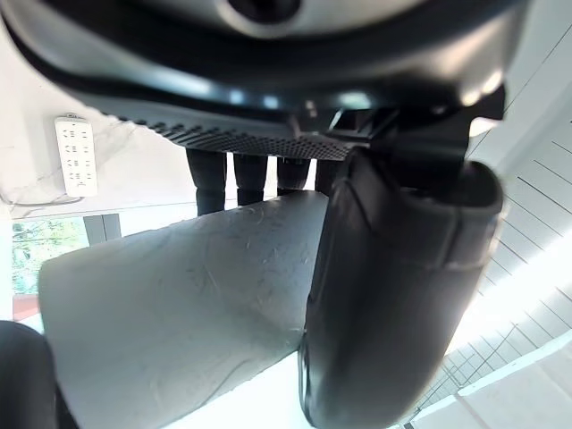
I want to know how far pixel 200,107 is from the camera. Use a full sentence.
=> In camera coordinates, pixel 200,107 has a depth of 6.8 cm.
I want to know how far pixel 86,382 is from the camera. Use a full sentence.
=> In camera coordinates, pixel 86,382 has a depth of 7.7 cm.
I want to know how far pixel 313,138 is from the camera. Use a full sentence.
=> In camera coordinates, pixel 313,138 has a depth of 8.0 cm.
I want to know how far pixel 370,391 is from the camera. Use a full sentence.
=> In camera coordinates, pixel 370,391 has a depth of 6.7 cm.
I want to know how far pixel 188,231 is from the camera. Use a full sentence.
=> In camera coordinates, pixel 188,231 has a depth of 10.8 cm.
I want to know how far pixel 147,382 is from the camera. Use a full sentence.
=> In camera coordinates, pixel 147,382 has a depth of 8.1 cm.
